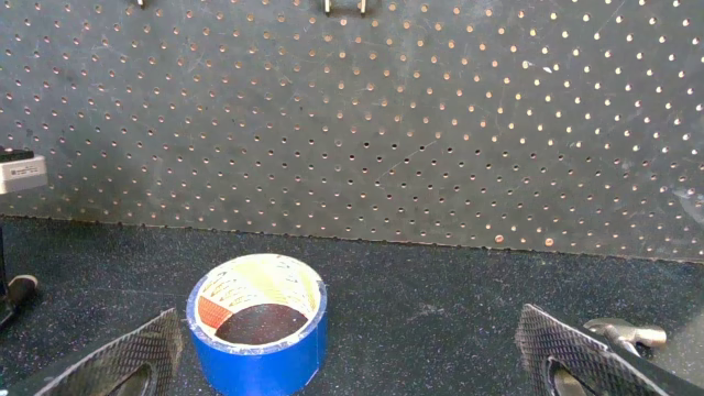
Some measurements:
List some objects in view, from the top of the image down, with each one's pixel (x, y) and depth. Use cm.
1. silver metal hammer: [625, 334]; 26.9 cm
2. blue tape roll: [285, 366]; 21.9 cm

